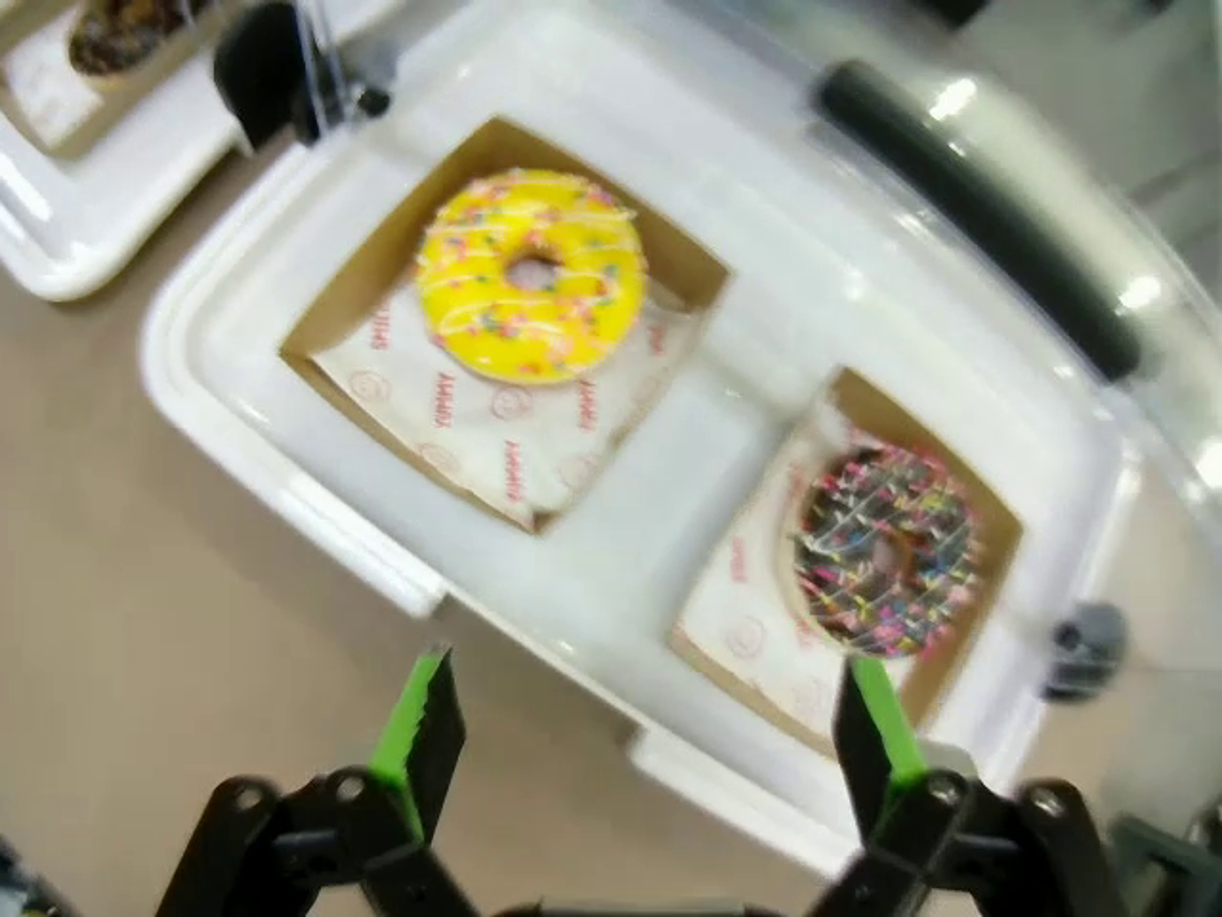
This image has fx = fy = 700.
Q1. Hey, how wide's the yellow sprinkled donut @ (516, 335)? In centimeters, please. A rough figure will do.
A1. 9

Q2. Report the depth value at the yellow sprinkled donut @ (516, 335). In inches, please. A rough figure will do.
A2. 10

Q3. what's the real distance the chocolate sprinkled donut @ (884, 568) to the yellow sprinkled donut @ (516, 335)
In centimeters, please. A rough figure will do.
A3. 18

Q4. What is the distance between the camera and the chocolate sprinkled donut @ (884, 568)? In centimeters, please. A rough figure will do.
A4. 28

